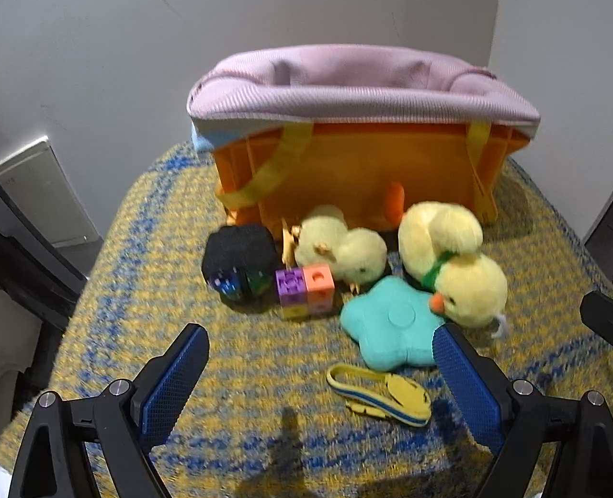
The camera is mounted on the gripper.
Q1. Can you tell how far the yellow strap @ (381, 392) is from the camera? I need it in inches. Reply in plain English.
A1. I'd estimate 7.1 inches.

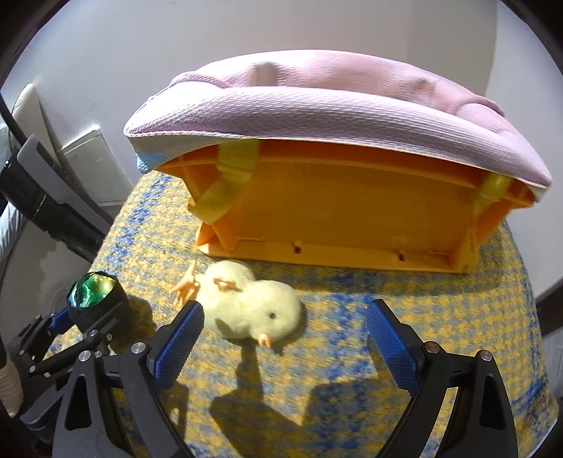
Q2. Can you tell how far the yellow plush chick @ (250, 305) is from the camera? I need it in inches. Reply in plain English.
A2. I'd estimate 5.7 inches.

